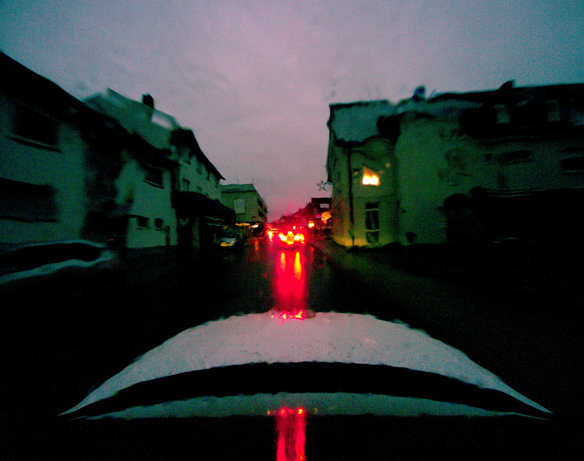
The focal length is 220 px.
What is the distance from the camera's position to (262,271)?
7946mm

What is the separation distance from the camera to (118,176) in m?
12.5

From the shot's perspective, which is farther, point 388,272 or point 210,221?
point 210,221

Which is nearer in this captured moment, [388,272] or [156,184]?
[388,272]

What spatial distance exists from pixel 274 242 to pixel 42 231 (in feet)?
40.2

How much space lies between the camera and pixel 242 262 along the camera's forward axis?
33.6ft

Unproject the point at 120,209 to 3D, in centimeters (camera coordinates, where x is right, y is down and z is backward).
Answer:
(-991, -107, -1235)

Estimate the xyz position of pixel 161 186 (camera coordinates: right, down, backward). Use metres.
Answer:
(-9.92, -3.10, -16.07)

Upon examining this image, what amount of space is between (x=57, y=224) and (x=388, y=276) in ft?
42.1

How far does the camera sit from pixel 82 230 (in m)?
9.96

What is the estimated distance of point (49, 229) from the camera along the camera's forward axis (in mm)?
8608

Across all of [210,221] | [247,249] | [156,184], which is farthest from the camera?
[247,249]

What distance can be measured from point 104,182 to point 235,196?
4256cm

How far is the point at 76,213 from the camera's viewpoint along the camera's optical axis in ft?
32.0

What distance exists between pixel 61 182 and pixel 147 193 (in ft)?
17.7

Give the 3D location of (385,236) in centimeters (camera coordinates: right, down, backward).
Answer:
(561, 48, -1376)

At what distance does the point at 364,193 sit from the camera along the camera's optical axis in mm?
13926

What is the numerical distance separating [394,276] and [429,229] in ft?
27.9

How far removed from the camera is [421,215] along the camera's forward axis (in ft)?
42.9

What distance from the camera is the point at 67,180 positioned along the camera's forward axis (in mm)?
9335

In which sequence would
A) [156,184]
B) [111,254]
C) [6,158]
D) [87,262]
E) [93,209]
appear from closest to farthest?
[87,262] < [111,254] < [6,158] < [93,209] < [156,184]

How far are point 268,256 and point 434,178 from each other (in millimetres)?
10872
